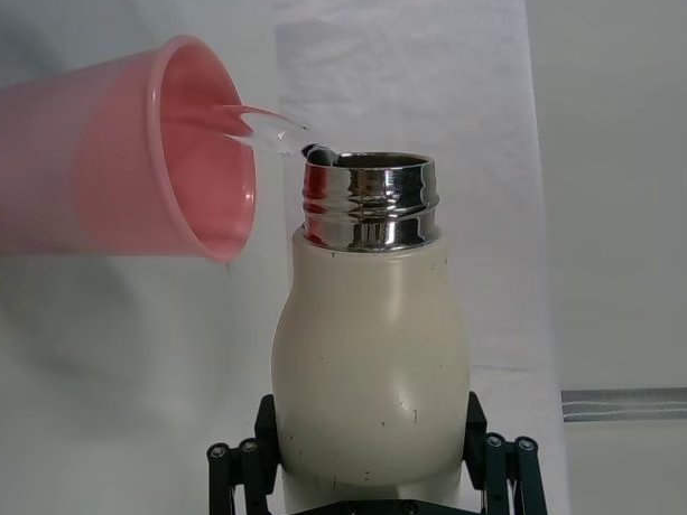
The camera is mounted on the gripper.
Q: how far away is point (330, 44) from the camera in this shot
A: Its depth is about 58.1 cm.
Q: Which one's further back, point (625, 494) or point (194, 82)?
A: The farther one is point (625, 494).
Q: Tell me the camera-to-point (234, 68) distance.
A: Point (234, 68) sits about 38.9 cm away.
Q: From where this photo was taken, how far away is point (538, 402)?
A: Approximately 51.5 cm.
